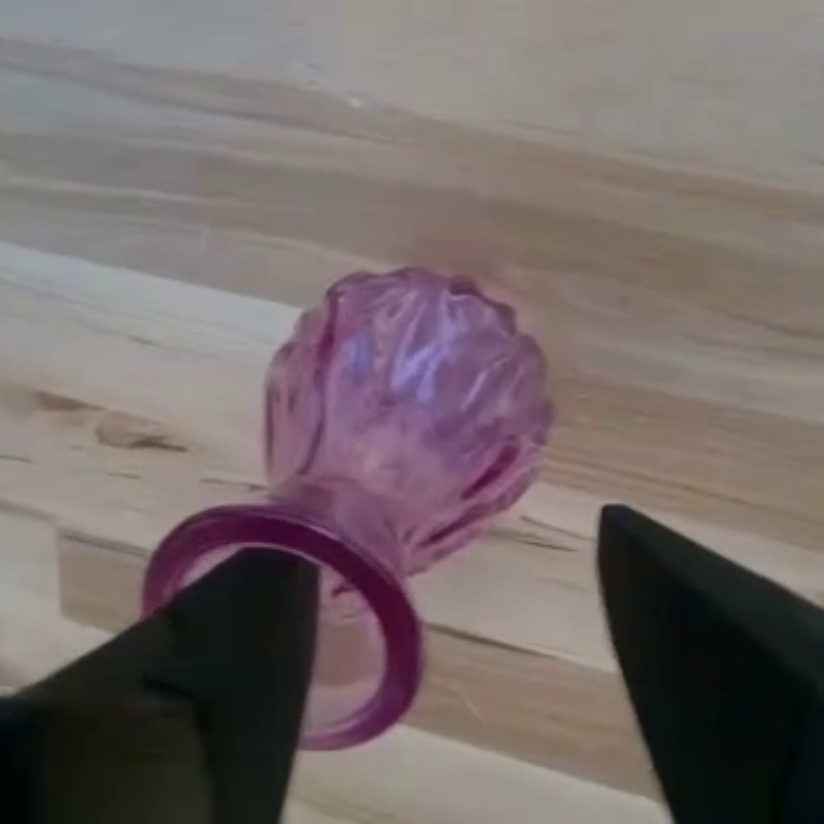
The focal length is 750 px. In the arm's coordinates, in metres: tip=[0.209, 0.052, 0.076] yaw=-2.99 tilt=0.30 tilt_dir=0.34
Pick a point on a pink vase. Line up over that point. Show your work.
Pink vase: at (406, 378)
Where the gripper would land: (490, 477)
Error right in the image ≈ -0.016 m
Error up in the image ≈ 0.016 m
Image right, in the arm's axes = (cos(yaw), sin(yaw)) = (cos(-2.99), sin(-2.99)) = (-0.989, -0.151)
Image up, in the arm's axes = (-sin(yaw), cos(yaw)) = (0.151, -0.989)
Move = error right · image right + error up · image up = -0.016 · (-0.989, -0.151) + 0.016 · (0.151, -0.989) = (0.018, -0.013) m
New position = tip + move = (0.209, 0.052) + (0.018, -0.013) = (0.227, 0.039) m
Distance to move = √(0.018² + (-0.013)²) = 0.022 m
Lined up already (within 0.02 m)? 0.022 ≥ 0.02, so no
